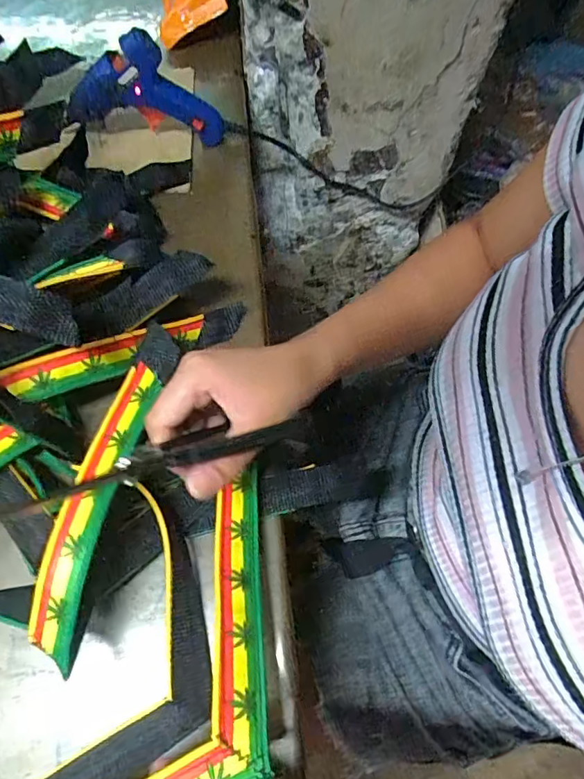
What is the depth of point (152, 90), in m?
0.406
